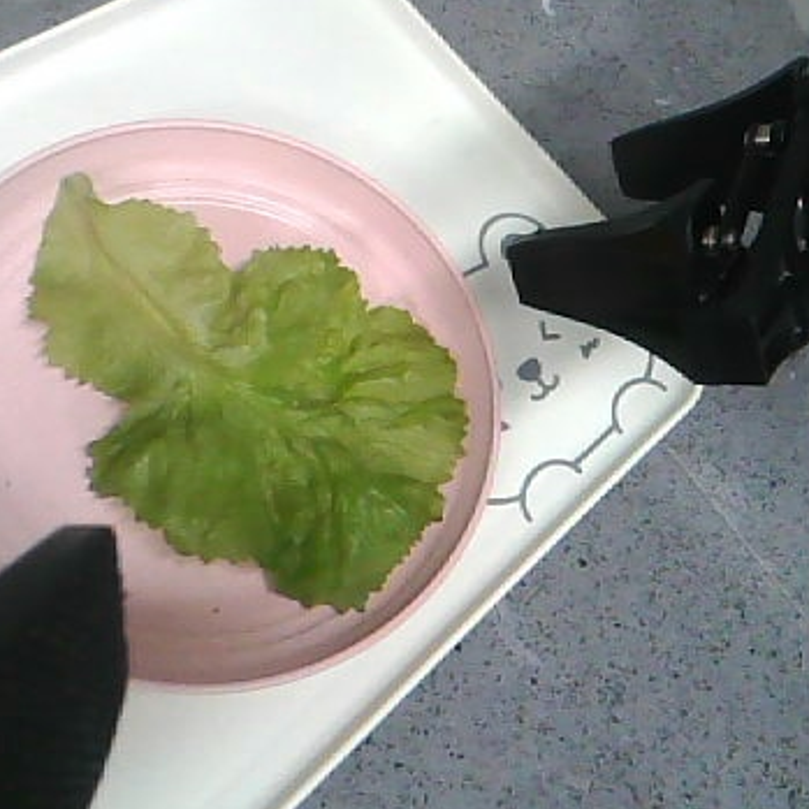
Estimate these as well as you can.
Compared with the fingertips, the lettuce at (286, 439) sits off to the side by 6 cm to the left.
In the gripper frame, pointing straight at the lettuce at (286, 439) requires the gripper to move down.
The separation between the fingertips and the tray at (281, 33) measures 38 cm.
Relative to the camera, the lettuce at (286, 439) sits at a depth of 38 cm.
